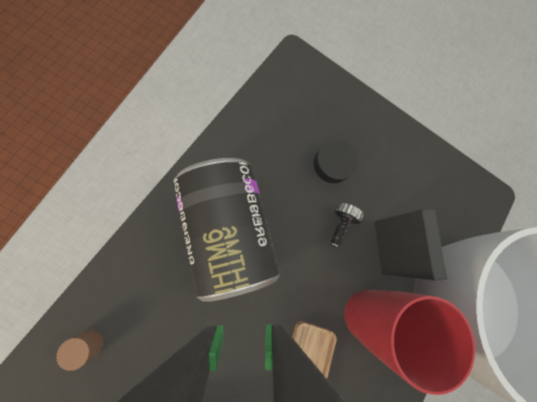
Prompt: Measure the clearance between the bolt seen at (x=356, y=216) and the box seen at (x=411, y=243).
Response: 2.1 cm.

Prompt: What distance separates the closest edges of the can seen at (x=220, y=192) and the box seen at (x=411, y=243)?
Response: 11.8 cm.

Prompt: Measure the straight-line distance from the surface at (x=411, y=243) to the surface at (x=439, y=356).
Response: 9.0 cm.

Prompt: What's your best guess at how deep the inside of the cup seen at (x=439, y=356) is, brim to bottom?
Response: 9.3 cm.

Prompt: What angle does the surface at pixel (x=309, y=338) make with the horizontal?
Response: 0°.

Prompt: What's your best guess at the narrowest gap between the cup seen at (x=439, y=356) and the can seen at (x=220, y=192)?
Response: 8.0 cm.

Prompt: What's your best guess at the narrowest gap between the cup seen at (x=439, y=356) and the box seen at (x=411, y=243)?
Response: 1.4 cm.

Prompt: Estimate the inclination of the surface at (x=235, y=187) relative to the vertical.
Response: 67°.

